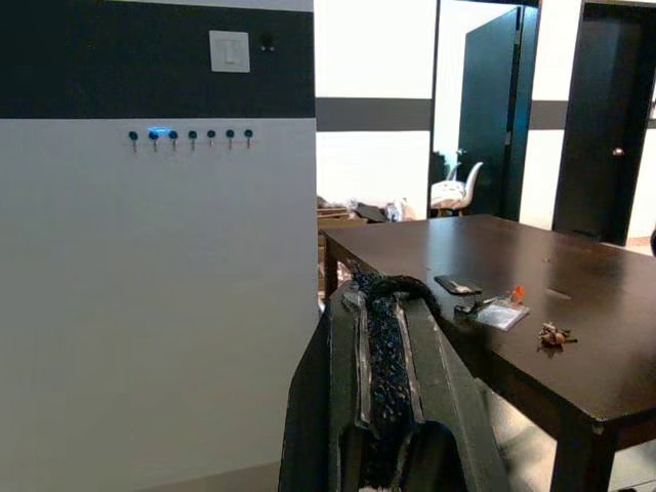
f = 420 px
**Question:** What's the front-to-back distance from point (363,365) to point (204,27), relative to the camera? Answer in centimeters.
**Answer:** 76.8 cm

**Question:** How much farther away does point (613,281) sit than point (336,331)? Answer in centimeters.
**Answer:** 77.3 cm

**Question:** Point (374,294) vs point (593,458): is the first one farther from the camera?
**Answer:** No

